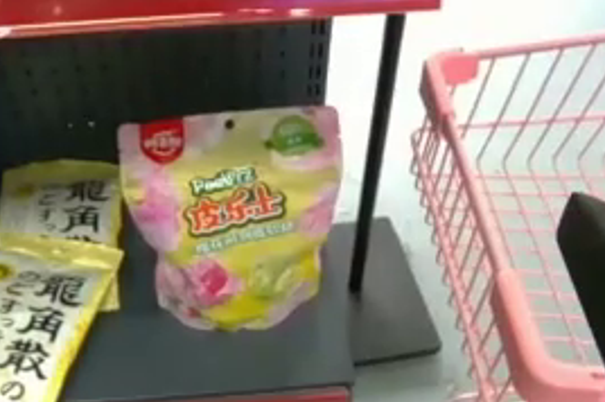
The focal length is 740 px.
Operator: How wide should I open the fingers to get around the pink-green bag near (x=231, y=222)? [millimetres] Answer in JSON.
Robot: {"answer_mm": 158}
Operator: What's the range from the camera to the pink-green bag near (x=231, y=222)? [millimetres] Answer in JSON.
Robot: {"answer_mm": 593}
